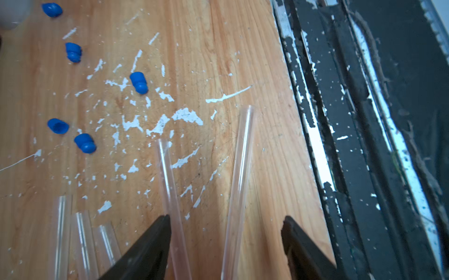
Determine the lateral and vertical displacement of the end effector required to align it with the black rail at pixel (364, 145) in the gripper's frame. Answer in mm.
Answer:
Right 116 millimetres, up 21 millimetres.
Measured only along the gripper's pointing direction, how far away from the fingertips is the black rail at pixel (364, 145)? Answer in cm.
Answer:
5.3 centimetres.
